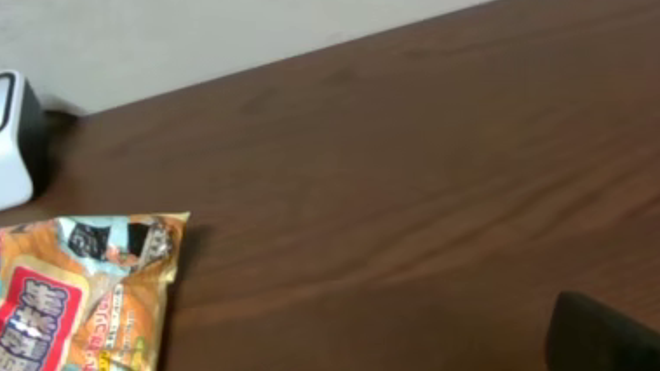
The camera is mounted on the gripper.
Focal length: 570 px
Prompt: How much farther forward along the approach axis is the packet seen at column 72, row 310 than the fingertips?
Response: 7 inches

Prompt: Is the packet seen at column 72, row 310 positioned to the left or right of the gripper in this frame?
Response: left

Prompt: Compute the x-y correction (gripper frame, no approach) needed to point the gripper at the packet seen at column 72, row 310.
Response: 4 inches to the left and 6 inches down

